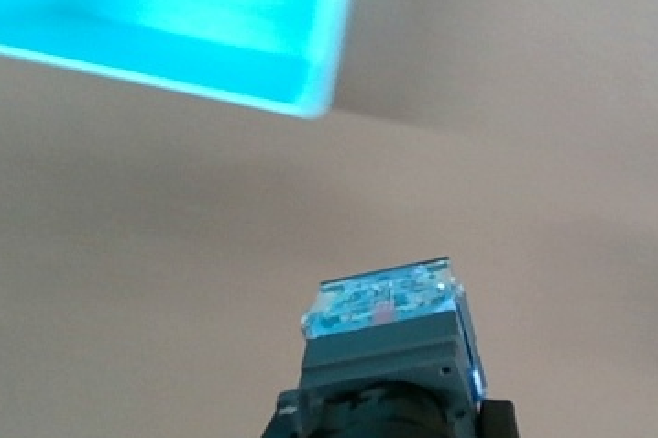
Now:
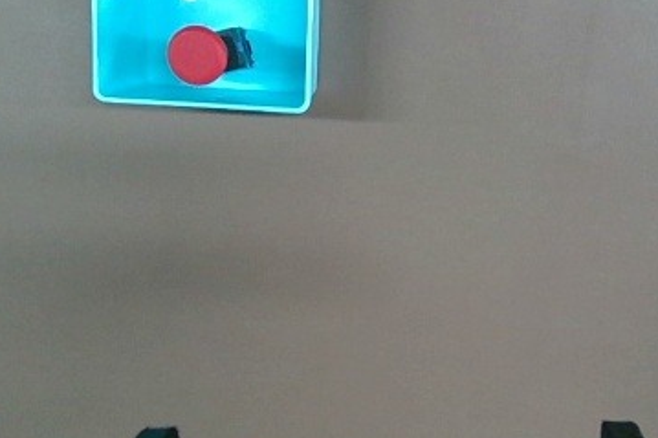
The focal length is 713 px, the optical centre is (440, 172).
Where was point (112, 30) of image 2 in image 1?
out of view
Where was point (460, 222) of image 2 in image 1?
[537, 308]
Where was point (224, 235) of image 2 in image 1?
[150, 275]
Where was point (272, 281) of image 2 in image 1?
[220, 355]
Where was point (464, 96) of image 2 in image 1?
[581, 108]
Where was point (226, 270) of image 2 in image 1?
[148, 328]
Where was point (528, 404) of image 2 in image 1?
out of view
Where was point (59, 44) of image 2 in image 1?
out of view
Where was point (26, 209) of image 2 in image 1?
out of view
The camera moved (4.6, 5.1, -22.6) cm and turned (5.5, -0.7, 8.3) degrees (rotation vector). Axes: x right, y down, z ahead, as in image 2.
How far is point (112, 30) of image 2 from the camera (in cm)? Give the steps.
Match in image 1: out of view, so can't triangulate
Depth ≈ 48.7 cm
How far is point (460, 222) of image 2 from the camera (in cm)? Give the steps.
Match in image 1: (537, 308)
Lens distortion: small
Without the rotation = (537, 308) rotated by (-5.5, 0.7, -8.3) degrees = (572, 364)
Parallax in y = 364 - 222 = 142 px
Pixels from centre = 364 - 172 = 192 px
Depth = (focal length · move down - pixels from centre · move ahead) / parallax = (713 · 5.1 - 192 · (-22.6)) / 142 = (3636.3 - (-4339.2)) / 142 = 7975.5 / 142 = 56.2 cm
